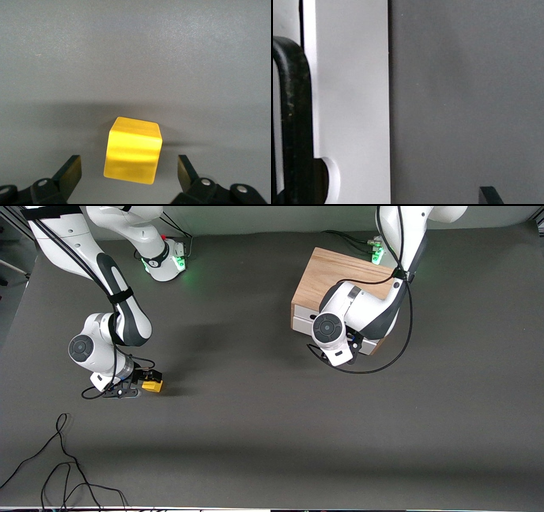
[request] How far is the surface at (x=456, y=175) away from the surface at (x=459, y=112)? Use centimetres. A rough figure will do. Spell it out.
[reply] six centimetres
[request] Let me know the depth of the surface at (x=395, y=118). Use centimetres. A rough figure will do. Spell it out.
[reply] twenty-eight centimetres
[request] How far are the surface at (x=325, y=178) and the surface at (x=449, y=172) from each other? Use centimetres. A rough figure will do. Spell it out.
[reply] twelve centimetres
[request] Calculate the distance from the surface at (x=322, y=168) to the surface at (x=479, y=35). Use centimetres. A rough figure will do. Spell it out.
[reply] sixteen centimetres
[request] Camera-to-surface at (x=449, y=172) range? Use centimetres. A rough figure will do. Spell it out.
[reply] twenty-seven centimetres
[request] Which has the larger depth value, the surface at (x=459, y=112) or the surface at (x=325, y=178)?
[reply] the surface at (x=459, y=112)
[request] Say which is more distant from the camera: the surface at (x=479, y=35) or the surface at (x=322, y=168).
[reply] the surface at (x=479, y=35)
